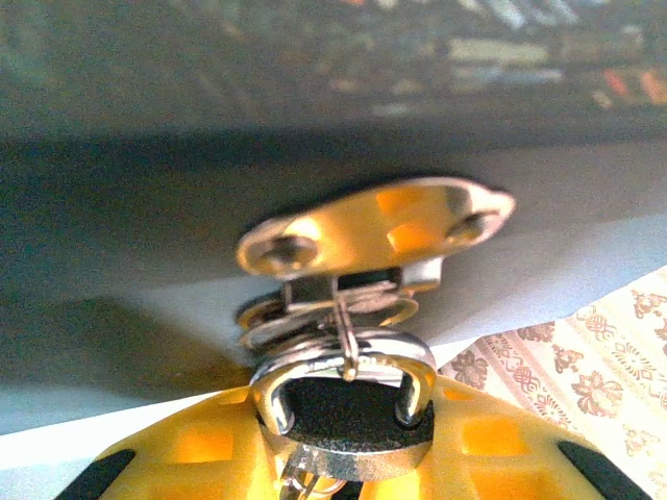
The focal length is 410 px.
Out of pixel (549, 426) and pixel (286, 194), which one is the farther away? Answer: pixel (549, 426)
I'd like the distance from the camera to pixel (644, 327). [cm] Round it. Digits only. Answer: 59
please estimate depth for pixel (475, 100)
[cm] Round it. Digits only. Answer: 4
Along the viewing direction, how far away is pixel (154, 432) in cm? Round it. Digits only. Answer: 7
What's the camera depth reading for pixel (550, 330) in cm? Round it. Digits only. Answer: 66
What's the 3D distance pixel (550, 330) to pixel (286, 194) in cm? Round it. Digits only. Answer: 73
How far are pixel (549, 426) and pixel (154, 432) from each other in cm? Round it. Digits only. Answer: 6
